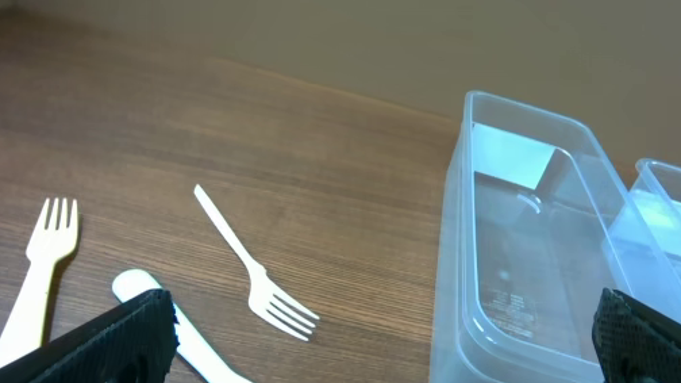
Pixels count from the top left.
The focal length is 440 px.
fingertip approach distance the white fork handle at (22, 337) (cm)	9
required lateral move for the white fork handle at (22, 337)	left
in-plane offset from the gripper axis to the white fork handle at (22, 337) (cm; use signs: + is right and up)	[-19, -12]
